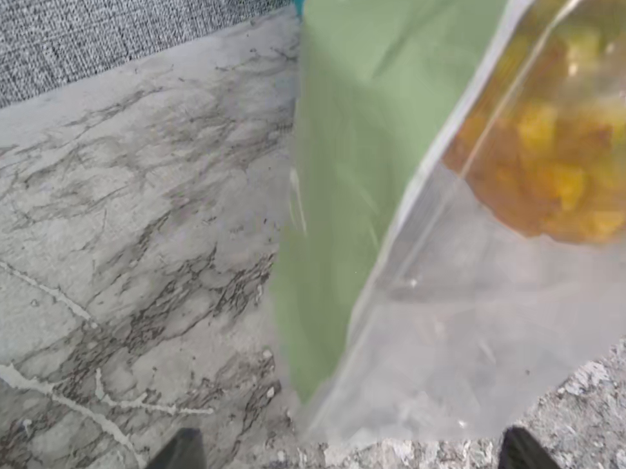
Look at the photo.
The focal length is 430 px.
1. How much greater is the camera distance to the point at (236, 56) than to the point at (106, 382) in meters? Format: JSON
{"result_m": 0.208}
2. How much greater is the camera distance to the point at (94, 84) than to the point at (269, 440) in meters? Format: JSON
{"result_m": 0.185}
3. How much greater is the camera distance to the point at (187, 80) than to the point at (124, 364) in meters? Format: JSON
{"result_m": 0.172}
